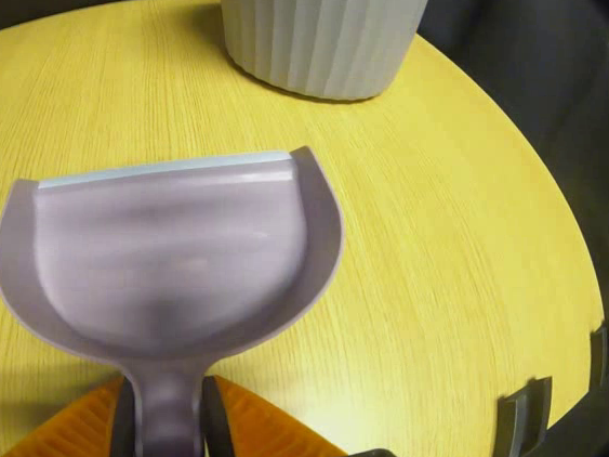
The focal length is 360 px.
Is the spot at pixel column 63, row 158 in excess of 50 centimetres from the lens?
no
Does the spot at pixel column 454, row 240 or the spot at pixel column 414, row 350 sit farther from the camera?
the spot at pixel column 454, row 240
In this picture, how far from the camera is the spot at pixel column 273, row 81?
31 centimetres
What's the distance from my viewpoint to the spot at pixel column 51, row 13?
35 centimetres
